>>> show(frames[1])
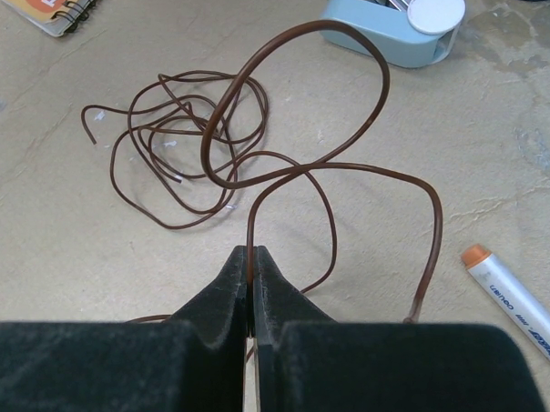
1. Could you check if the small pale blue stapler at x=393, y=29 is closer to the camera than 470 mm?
yep
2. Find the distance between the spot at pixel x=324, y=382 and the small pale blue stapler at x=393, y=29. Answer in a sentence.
The distance from the spot at pixel x=324, y=382 to the small pale blue stapler at x=393, y=29 is 202 mm.
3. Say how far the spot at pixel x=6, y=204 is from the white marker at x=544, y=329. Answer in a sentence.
distance from the spot at pixel x=6, y=204 to the white marker at x=544, y=329 is roughly 293 mm
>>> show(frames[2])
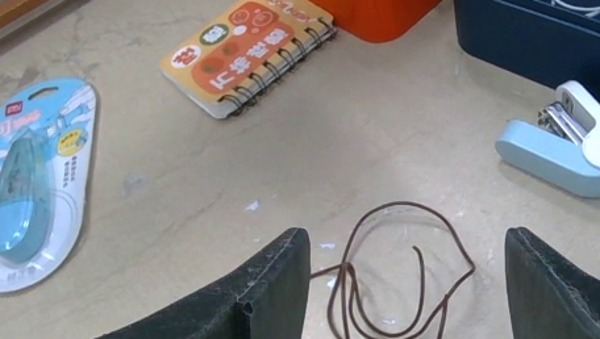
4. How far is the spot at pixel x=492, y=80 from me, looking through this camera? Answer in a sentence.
The spot at pixel x=492, y=80 is at a depth of 340 mm.
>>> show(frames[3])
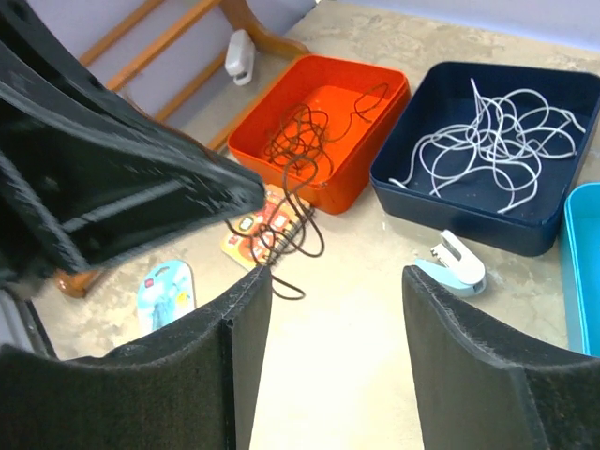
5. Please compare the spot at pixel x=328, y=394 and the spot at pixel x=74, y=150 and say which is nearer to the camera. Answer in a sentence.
Of the two, the spot at pixel x=328, y=394 and the spot at pixel x=74, y=150, the one nearest the camera is the spot at pixel x=74, y=150.
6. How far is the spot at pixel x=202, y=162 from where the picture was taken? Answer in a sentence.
Seen from the camera, the spot at pixel x=202, y=162 lies at a depth of 173 mm.
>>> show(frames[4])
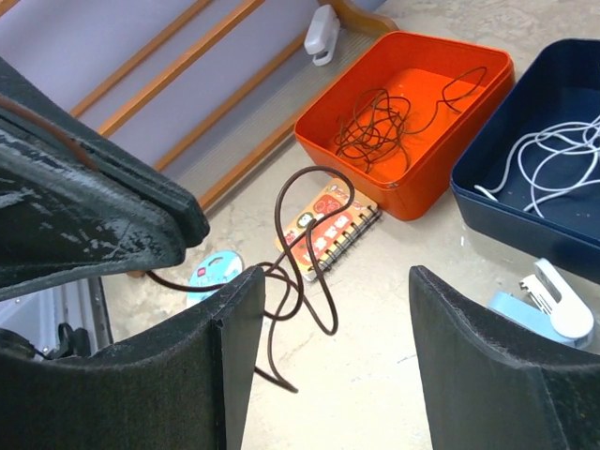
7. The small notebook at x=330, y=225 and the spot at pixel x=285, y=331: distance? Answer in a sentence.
In the real scene, the small notebook at x=330, y=225 and the spot at pixel x=285, y=331 are separated by 118 mm, point to point.
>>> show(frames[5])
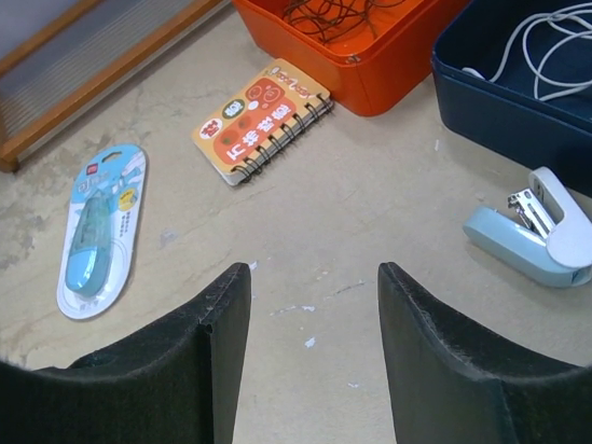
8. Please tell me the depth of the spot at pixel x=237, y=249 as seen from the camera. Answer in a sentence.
The distance between the lens and the spot at pixel x=237, y=249 is 339 mm.
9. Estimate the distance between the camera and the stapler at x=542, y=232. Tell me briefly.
The depth of the stapler at x=542, y=232 is 239 mm.
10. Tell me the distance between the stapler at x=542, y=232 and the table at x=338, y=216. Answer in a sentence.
From the stapler at x=542, y=232 to the table at x=338, y=216 it is 130 mm.
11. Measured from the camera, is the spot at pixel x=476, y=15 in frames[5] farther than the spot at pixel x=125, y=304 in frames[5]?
nope
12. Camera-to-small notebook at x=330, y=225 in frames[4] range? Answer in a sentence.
The picture puts the small notebook at x=330, y=225 in frames[4] at a depth of 433 mm.
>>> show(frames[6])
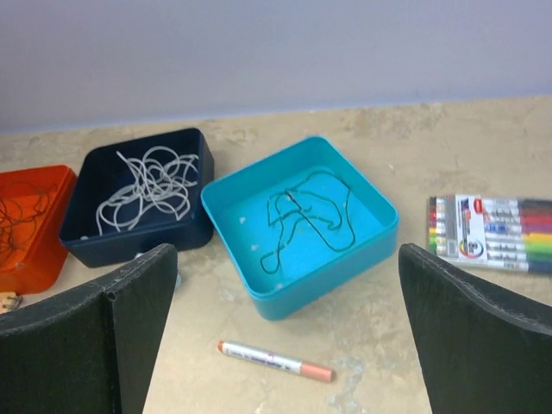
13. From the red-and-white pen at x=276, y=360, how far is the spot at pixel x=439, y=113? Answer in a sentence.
Taking depth into account, the red-and-white pen at x=276, y=360 and the spot at pixel x=439, y=113 are 448 mm apart.
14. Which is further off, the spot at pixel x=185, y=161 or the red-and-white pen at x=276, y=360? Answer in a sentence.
As for the spot at pixel x=185, y=161 and the red-and-white pen at x=276, y=360, the farther away is the spot at pixel x=185, y=161.
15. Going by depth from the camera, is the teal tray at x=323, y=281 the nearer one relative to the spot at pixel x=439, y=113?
yep
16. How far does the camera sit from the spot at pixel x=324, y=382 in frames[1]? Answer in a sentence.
The distance between the lens and the spot at pixel x=324, y=382 in frames[1] is 31 mm.
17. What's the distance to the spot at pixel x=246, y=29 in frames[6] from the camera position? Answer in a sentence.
In camera coordinates, the spot at pixel x=246, y=29 in frames[6] has a depth of 560 mm.
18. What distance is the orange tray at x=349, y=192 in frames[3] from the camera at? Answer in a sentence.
The orange tray at x=349, y=192 in frames[3] appears at a camera distance of 465 mm.
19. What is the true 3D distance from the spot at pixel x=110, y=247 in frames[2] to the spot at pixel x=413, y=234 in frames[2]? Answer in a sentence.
The Euclidean distance from the spot at pixel x=110, y=247 in frames[2] to the spot at pixel x=413, y=234 in frames[2] measures 176 mm.
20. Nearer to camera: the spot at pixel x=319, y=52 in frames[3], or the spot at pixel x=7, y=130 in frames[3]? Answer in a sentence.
Of the spot at pixel x=319, y=52 in frames[3] and the spot at pixel x=7, y=130 in frames[3], the one in front from the camera's view is the spot at pixel x=7, y=130 in frames[3].
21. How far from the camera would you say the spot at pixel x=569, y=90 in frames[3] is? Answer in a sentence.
The spot at pixel x=569, y=90 in frames[3] sits 395 mm from the camera.
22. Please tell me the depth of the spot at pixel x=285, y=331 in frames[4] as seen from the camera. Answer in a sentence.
The camera depth at the spot at pixel x=285, y=331 in frames[4] is 404 mm.
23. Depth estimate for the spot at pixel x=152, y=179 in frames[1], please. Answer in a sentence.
Looking through the camera, the spot at pixel x=152, y=179 in frames[1] is about 226 mm away.
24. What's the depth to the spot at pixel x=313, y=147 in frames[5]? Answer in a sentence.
By my estimate, the spot at pixel x=313, y=147 in frames[5] is 359 mm from the camera.
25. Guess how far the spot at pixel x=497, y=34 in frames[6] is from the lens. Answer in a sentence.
The spot at pixel x=497, y=34 in frames[6] has a depth from the camera of 517 mm.
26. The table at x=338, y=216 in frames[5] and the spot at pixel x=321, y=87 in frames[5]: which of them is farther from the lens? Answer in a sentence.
Looking at the table at x=338, y=216 in frames[5] and the spot at pixel x=321, y=87 in frames[5], the one further back is the spot at pixel x=321, y=87 in frames[5].
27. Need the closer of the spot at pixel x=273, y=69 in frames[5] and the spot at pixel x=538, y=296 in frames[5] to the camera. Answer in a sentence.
Looking at the spot at pixel x=273, y=69 in frames[5] and the spot at pixel x=538, y=296 in frames[5], what sits nearer the lens is the spot at pixel x=538, y=296 in frames[5].
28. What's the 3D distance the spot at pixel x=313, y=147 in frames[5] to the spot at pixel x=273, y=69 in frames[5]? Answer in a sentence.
Measured in 3D, the distance from the spot at pixel x=313, y=147 in frames[5] to the spot at pixel x=273, y=69 in frames[5] is 93 mm.
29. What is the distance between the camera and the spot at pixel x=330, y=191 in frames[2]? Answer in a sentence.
In camera coordinates, the spot at pixel x=330, y=191 in frames[2] has a depth of 330 mm.
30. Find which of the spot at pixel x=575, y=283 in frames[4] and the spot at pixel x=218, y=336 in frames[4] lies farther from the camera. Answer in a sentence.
Between the spot at pixel x=575, y=283 in frames[4] and the spot at pixel x=218, y=336 in frames[4], the greater distance from the camera belongs to the spot at pixel x=575, y=283 in frames[4].
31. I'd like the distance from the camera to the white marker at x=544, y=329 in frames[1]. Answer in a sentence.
By my estimate, the white marker at x=544, y=329 in frames[1] is 165 mm from the camera.
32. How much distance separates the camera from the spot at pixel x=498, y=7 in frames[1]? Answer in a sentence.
The spot at pixel x=498, y=7 in frames[1] lies at roughly 218 mm from the camera.
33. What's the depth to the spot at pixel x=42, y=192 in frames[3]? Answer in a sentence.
The distance from the camera to the spot at pixel x=42, y=192 in frames[3] comes out to 159 mm.
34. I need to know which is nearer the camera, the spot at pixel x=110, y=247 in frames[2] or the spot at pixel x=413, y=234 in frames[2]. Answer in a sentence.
Between the spot at pixel x=413, y=234 in frames[2] and the spot at pixel x=110, y=247 in frames[2], the nearer to the camera turns out to be the spot at pixel x=413, y=234 in frames[2].
